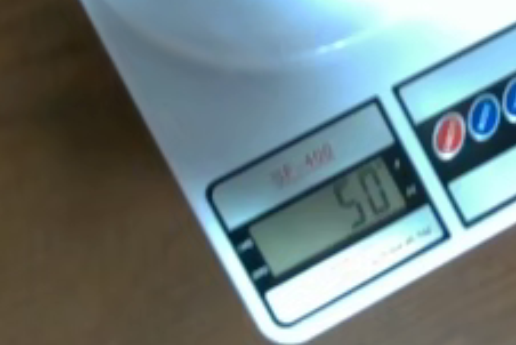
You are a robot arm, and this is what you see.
Estimate how far the display at pixel column 348, row 206 lies from the scale at pixel column 359, row 65 in the physical scene.
A: 13 mm
B: 31 mm
C: 49 mm
D: 20 mm
=> C: 49 mm
open gripper how much for the display at pixel column 348, row 206 (mm)?
=> 19 mm
Could you tell me how long the display at pixel column 348, row 206 is in the real world?
A: 52 mm
B: 36 mm
C: 17 mm
D: 25 mm
=> A: 52 mm
